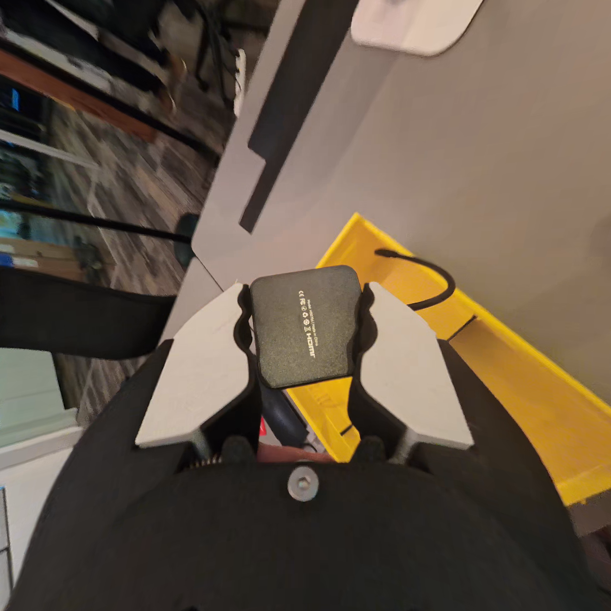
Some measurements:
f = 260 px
<question>Please estimate how far the surface at column 79, row 85 lies from the surface at column 455, row 115. No need to be exact.</question>
<answer>73 inches.</answer>
<question>Determine the distance from the surface at column 147, row 458 to the surface at column 198, row 84. No need to be exact.</question>
<answer>98 inches.</answer>
<question>which is nearer, the surface at column 198, row 84 or the surface at column 316, row 48</question>
<answer>The surface at column 316, row 48.</answer>
<question>Checking: how far is the surface at column 147, row 458 from my camera right now? No need to be exact.</question>
<answer>2 inches.</answer>
<question>The surface at column 79, row 85 — depth? No need to be exact.</question>
<answer>50 inches.</answer>
<question>Estimate how far the surface at column 24, row 66 lies from the surface at column 316, row 48 in the physical scene. No need to be exact.</question>
<answer>93 inches.</answer>
